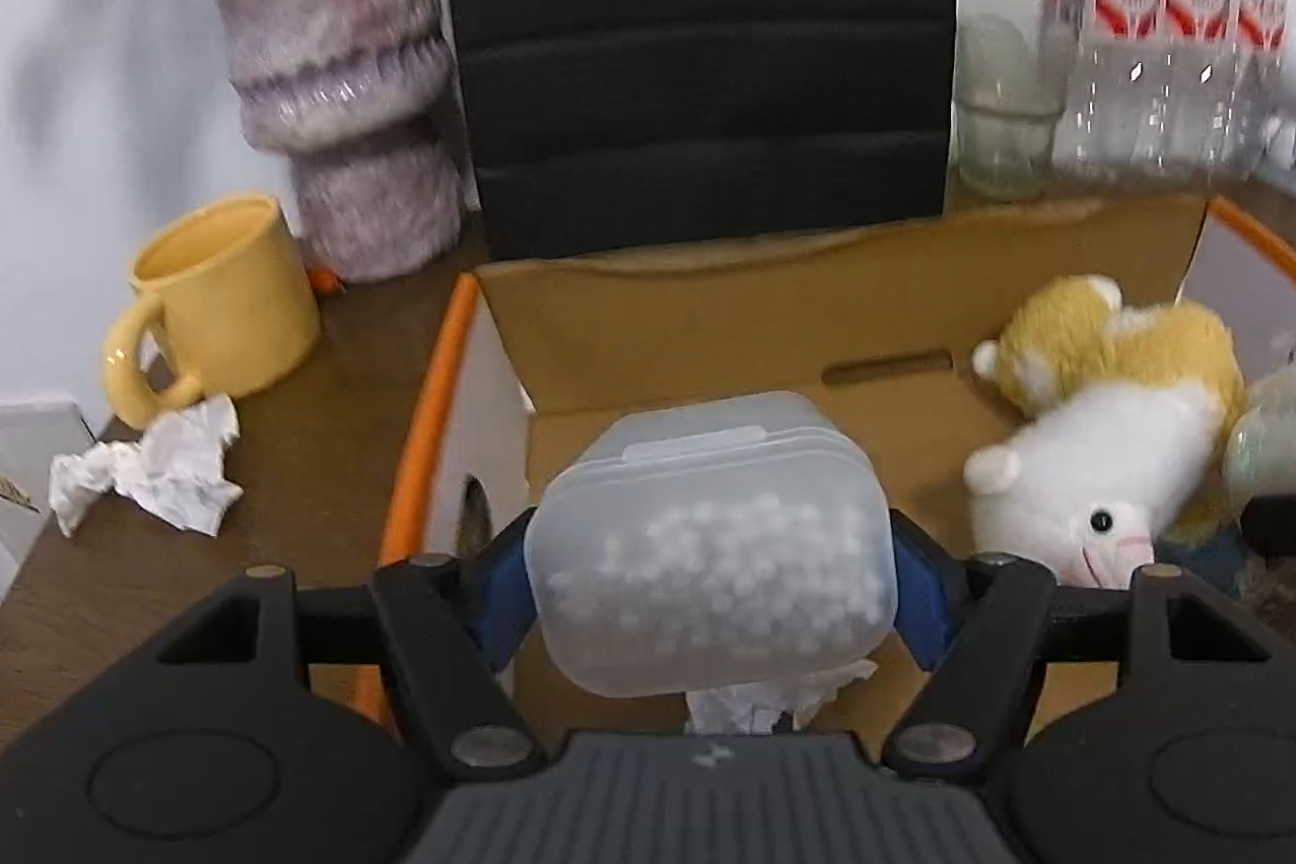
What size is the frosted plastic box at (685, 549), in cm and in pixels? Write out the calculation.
Actual size ≈ 6.1 cm
Endpoints: (530, 574), (888, 517)
Size in the image = √((888 − 530)² + (574 − 517)²) = 363 px
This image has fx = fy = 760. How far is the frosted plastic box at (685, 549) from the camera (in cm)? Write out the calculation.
Depth = focal length × actual size / size in the image = 760 × 6.1 / 363 = 12.8 cm
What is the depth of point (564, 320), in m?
0.289
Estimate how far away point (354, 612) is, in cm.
8.8
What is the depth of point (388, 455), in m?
0.303
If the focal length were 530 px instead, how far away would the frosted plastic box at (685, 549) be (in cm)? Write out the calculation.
Depth = focal length × actual size / size in the image = 530 × 6.1 / 363 = 8.9 cm
